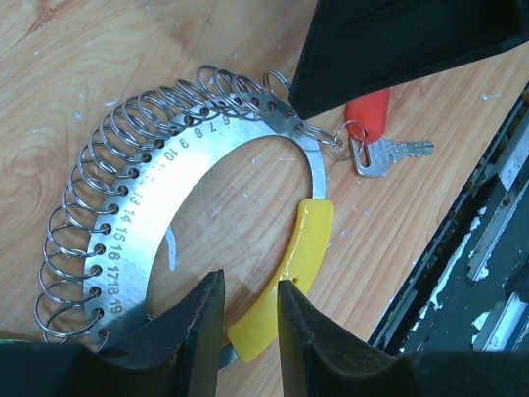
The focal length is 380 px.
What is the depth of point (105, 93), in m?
0.155
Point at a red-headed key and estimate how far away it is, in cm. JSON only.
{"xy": [367, 110], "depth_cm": 19.1}
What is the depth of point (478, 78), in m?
0.224
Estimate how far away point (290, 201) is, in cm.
17.9
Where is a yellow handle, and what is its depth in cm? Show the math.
Position in the image: (251, 332)
Edges: (241, 358), (330, 201)
Size in pixels = sqrt((330 - 241)**2 + (358 - 201)**2) = 180 px
True size ~ 8.1 cm
Depth = focal length * true size / size in pixels = 380 * 8.1 / 180 = 17.1 cm
